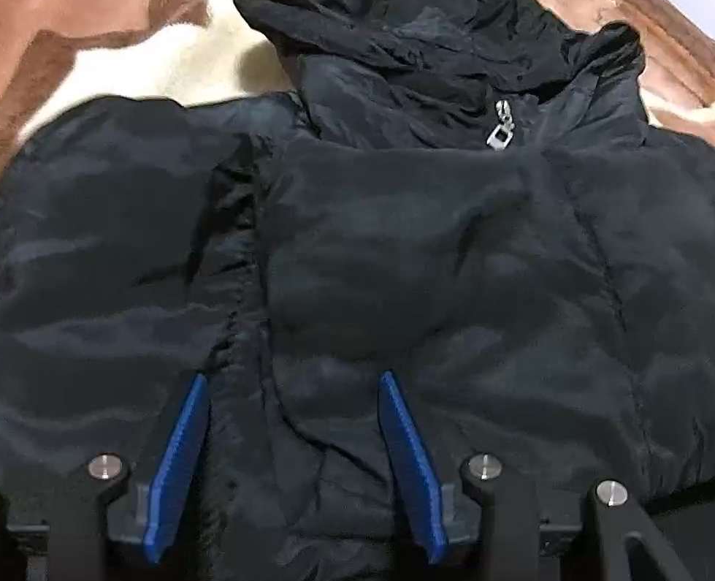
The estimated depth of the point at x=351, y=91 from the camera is 22.0 cm.
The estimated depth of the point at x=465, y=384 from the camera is 11.8 cm.
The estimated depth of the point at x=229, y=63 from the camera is 30.0 cm.
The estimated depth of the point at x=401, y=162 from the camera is 14.2 cm.
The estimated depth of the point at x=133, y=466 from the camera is 7.0 cm.
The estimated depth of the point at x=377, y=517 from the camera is 10.0 cm.
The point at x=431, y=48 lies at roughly 32.2 cm from the camera.
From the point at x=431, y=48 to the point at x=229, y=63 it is 16.2 cm.
